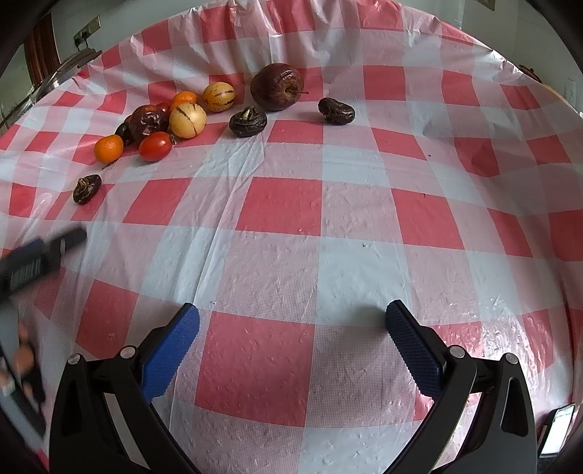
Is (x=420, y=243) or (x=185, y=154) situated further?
(x=185, y=154)

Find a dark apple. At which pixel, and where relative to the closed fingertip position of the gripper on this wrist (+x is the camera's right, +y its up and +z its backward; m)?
[277, 86], offset (-0.018, 0.216, -0.085)

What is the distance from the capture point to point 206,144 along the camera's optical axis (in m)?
0.214

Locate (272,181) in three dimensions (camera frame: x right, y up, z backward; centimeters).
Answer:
(-1.6, 4.8, -17.4)

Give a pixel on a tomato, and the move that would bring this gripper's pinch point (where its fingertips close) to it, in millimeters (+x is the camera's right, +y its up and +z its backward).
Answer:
(155, 146), offset (-144, 136, -58)

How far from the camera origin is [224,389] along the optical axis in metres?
0.091

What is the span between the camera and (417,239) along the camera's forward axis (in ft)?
0.458

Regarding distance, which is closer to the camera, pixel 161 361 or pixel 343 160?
pixel 161 361

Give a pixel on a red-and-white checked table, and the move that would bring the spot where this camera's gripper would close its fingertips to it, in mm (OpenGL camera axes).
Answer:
(292, 255), offset (-1, 28, -6)

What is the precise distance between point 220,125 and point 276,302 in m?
0.227

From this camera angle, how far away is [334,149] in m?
0.200

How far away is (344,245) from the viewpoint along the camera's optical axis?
138 mm

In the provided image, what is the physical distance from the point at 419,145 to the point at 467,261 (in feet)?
0.505

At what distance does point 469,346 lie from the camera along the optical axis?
94mm

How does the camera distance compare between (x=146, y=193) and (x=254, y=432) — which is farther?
(x=146, y=193)

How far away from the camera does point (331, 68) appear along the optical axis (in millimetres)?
228

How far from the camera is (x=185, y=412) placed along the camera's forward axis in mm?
82

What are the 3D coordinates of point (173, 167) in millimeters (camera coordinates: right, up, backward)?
(-120, 75, -194)

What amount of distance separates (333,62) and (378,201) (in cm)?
21.4

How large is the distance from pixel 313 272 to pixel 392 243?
5.8 centimetres
